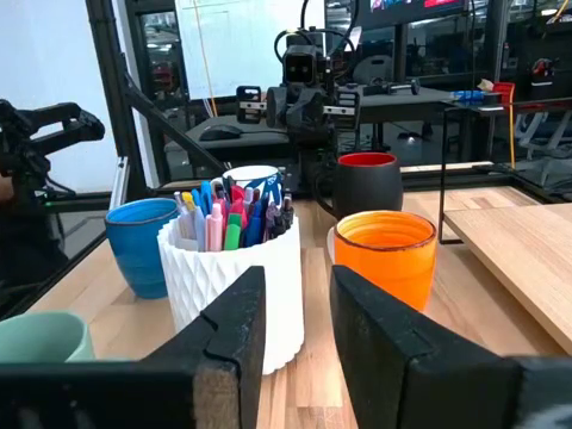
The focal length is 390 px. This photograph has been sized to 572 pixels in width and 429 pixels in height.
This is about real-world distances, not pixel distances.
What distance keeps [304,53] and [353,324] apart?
1.755ft

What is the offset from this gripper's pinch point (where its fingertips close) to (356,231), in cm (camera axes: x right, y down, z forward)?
(6.2, -0.2, 26.3)

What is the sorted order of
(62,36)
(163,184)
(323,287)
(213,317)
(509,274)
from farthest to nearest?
(62,36) → (163,184) → (323,287) → (509,274) → (213,317)

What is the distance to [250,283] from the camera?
0.090 metres

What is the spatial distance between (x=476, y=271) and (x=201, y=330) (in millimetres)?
468

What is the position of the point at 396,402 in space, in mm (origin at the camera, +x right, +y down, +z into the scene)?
(19, 32, 66)

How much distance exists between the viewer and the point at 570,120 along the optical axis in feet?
7.671

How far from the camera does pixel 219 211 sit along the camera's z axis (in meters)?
0.303

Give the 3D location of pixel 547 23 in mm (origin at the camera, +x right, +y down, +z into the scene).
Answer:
(1397, -1025, 2127)

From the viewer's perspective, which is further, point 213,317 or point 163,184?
point 163,184

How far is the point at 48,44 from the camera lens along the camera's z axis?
5.122 feet

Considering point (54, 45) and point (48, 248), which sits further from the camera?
point (54, 45)

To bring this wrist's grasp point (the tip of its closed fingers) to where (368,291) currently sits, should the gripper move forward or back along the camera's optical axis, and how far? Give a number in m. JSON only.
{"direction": "back", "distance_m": 0.022}

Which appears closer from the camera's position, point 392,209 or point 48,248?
point 392,209

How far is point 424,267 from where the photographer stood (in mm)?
320

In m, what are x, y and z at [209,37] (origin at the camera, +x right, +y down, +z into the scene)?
(-0.509, -1.166, 2.513)

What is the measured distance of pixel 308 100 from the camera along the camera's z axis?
539mm

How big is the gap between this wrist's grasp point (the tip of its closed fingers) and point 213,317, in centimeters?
4.2

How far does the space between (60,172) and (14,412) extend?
106.6 cm

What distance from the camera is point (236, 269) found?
0.281 meters

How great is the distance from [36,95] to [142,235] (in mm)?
1605

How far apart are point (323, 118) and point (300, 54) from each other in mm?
97

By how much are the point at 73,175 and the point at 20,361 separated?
80.2cm

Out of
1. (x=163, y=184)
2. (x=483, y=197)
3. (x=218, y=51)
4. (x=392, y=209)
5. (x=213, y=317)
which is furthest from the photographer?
(x=218, y=51)

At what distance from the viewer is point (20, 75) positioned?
1570 mm

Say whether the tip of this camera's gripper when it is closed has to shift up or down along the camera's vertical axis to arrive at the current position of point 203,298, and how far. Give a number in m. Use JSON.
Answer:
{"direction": "down", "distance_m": 0.044}

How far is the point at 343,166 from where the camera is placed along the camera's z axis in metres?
0.548
